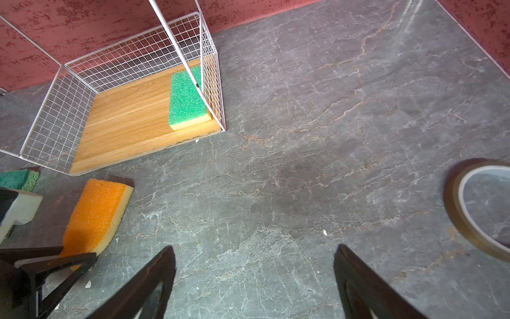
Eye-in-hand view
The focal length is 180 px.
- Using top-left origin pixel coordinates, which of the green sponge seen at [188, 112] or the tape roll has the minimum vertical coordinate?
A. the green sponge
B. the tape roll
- A
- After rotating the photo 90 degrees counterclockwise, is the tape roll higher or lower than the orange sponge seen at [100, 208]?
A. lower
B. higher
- B
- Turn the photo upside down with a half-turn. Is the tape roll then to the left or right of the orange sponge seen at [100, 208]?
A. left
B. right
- A
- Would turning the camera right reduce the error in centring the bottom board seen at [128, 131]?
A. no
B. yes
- A
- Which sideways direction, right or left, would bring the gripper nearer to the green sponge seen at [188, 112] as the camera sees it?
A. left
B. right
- A
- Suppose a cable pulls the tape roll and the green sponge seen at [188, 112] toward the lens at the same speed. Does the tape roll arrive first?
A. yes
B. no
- A
